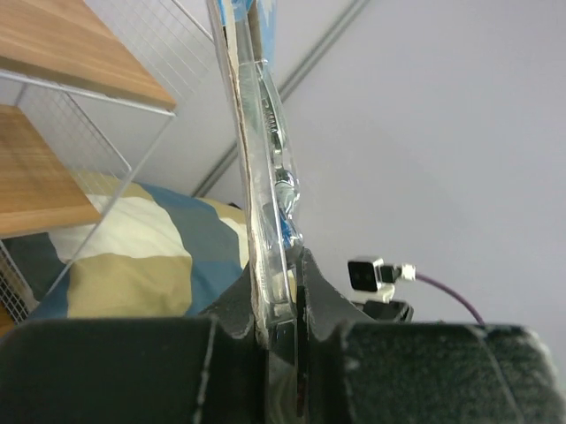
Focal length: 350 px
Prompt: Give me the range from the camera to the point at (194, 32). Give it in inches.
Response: Approximately 23.7 in

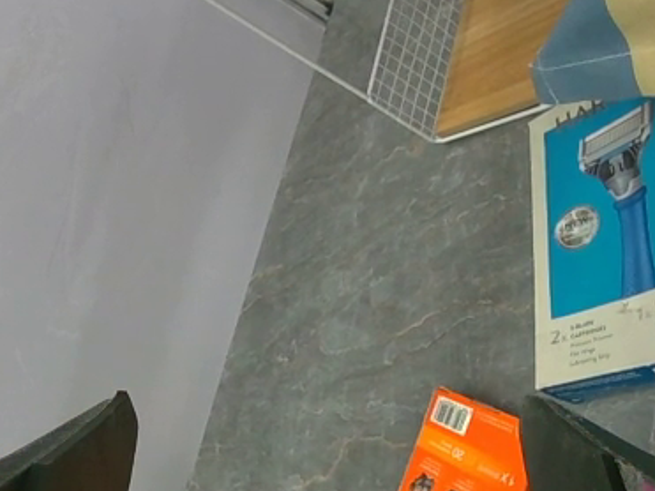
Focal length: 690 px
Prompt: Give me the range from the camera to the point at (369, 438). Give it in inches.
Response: Approximately 21.2 in

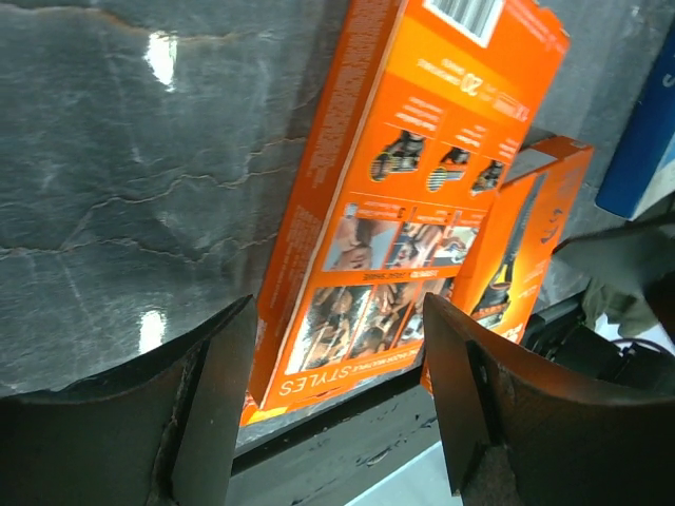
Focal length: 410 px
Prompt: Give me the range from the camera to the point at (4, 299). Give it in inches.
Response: Approximately 4.2 in

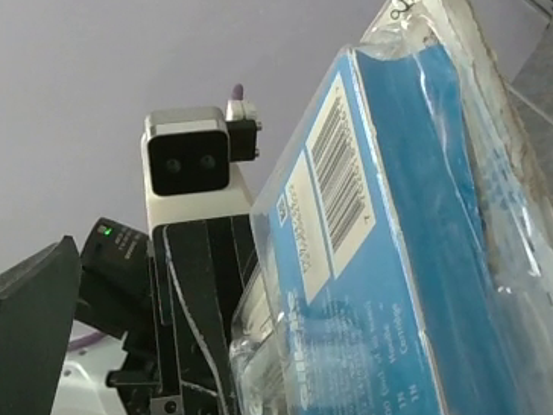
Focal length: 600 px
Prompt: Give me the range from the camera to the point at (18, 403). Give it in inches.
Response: Approximately 4.4 in

